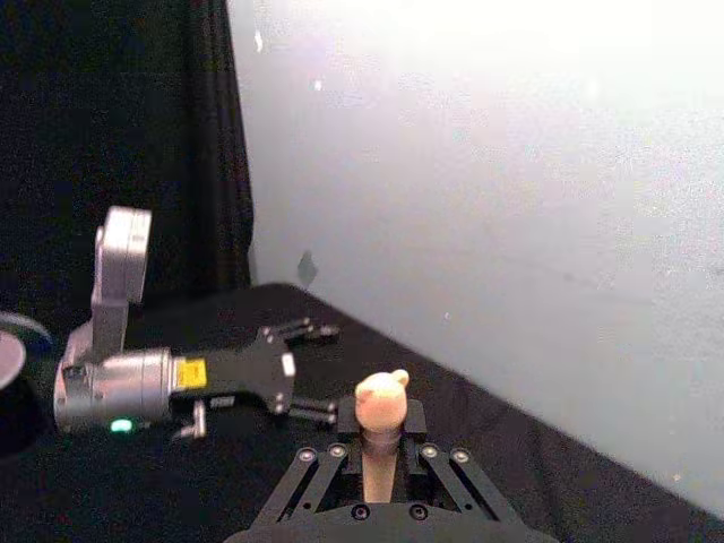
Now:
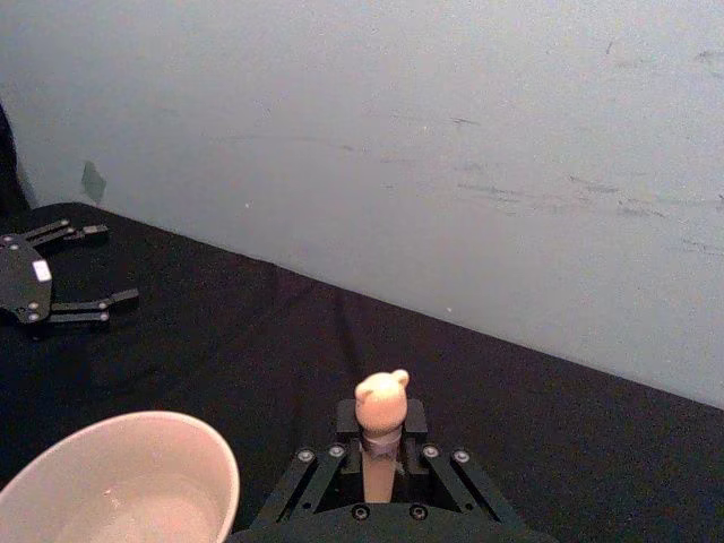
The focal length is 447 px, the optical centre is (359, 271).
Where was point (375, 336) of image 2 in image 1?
[579, 490]
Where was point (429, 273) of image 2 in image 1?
[654, 429]
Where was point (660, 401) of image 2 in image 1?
out of view
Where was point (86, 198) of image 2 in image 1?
[298, 281]
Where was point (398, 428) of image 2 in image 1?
on the gripper
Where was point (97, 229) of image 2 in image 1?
[331, 330]
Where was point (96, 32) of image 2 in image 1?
[339, 150]
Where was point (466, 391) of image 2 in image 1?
out of view
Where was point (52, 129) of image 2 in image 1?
[284, 221]
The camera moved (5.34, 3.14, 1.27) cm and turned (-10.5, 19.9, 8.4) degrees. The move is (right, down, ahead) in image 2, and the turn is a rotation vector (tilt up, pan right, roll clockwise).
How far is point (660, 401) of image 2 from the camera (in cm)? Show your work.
Same point in image 1: out of view, so can't triangulate
Depth ≈ 40.9 cm
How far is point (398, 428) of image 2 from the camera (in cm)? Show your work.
Same point in image 1: it moves with the camera, so can't triangulate
Depth ≈ 14.6 cm
